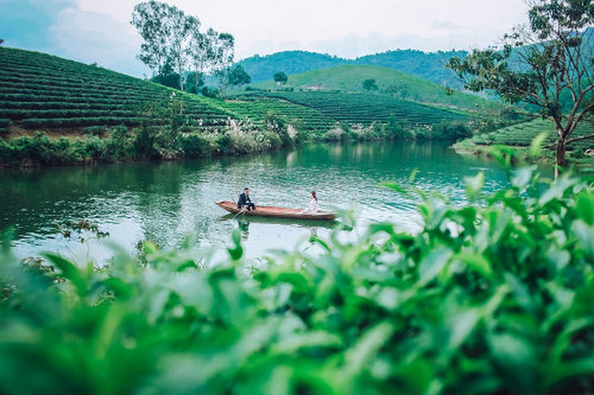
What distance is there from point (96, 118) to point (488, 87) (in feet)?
101

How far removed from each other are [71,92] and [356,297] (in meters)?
43.7

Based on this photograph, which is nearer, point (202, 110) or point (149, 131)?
point (149, 131)

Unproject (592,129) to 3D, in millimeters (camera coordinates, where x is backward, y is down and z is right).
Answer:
(-45156, -7221, 31508)

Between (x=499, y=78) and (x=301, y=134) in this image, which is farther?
(x=301, y=134)

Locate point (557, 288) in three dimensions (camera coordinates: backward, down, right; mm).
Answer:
(-964, 208, 594)

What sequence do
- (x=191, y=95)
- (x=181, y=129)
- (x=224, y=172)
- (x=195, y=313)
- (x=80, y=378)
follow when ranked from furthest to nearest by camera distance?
(x=191, y=95)
(x=181, y=129)
(x=224, y=172)
(x=195, y=313)
(x=80, y=378)

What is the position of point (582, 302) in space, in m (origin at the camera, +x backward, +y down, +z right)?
(-0.86, 0.21, 0.58)

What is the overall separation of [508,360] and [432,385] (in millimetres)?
138

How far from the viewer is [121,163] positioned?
26.6 meters

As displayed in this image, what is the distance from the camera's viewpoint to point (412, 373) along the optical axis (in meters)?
0.75

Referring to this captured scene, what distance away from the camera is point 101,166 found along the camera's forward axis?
2508 centimetres

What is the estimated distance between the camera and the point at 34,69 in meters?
41.3

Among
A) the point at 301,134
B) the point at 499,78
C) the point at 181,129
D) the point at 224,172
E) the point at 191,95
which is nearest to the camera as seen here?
the point at 499,78

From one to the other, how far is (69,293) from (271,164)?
2881 cm

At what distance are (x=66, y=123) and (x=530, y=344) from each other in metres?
36.0

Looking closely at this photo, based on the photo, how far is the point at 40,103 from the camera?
32438mm

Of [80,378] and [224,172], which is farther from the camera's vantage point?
[224,172]

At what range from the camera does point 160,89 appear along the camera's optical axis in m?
55.3

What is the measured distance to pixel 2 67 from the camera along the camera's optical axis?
3791 cm

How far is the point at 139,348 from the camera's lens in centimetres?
65

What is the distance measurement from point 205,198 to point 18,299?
17352 mm

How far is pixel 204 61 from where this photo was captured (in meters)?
75.1
